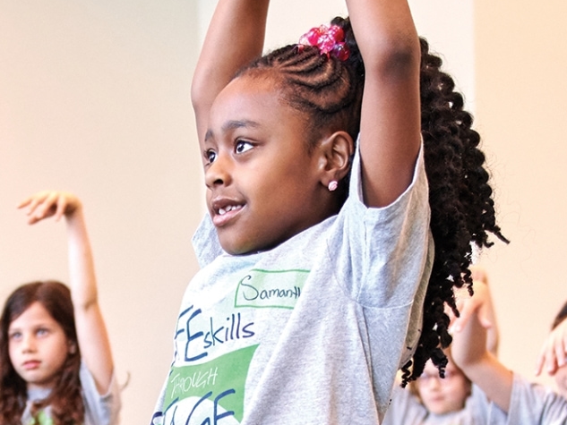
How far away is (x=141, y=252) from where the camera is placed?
5.53 metres

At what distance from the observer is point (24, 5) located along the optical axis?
540cm

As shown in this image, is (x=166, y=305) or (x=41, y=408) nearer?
(x=41, y=408)

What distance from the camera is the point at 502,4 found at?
358cm

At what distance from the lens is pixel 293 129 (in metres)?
1.49

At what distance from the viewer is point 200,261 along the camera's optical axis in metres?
1.77

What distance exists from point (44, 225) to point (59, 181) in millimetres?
193

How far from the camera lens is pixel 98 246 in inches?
214

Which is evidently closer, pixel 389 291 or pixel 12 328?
pixel 389 291

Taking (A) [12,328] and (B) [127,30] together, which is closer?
(A) [12,328]

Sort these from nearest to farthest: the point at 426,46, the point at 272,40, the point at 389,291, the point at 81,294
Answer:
the point at 389,291, the point at 426,46, the point at 81,294, the point at 272,40

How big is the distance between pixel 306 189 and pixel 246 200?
0.22 ft

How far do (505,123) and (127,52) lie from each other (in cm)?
238

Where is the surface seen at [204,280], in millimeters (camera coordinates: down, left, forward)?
(81, 94, 1568)

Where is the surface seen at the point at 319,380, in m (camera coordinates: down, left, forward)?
(0.18, -0.04, 1.41)

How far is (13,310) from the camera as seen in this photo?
149 inches

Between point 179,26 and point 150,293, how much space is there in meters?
1.18

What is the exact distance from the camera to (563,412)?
325cm

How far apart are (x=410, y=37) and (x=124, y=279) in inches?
165

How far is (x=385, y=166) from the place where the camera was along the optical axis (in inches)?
54.6

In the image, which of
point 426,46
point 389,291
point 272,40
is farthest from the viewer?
point 272,40

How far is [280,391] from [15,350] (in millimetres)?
2413

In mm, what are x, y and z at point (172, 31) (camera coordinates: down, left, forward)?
(-788, 482, 5701)
